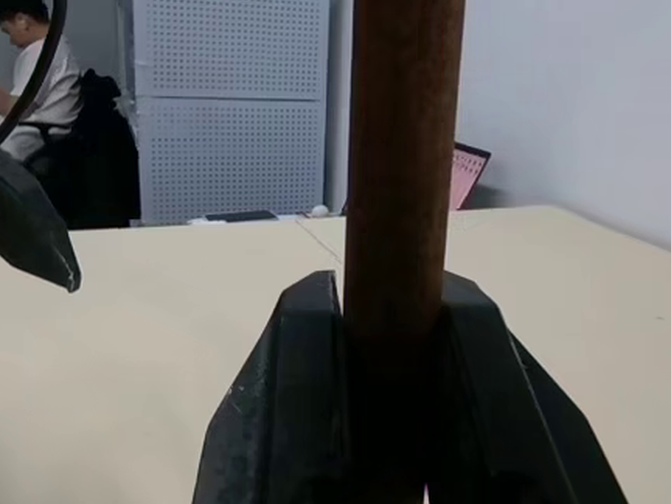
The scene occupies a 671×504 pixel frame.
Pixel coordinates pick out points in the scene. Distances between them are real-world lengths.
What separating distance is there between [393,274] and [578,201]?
883 millimetres

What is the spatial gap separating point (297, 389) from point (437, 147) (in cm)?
3.1

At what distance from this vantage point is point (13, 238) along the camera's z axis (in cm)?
16.9

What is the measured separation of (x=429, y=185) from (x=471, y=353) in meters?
0.019

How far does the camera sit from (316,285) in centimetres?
8.5

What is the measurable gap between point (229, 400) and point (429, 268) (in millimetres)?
28

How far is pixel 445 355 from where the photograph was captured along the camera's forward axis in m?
0.073

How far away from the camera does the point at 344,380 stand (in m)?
0.067

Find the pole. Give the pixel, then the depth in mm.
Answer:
[403, 94], 67 mm

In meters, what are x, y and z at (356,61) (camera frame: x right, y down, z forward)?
(0.002, -0.022, 0.069)

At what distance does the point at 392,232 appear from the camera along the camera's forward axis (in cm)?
7.1

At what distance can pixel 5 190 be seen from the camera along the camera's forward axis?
0.171 metres

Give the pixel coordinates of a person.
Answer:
(59, 86)

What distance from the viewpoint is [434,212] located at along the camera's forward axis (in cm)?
7.1

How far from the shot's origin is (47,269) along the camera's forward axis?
0.160 meters

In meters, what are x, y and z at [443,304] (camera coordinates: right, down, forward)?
(0.013, 0.006, 0.077)
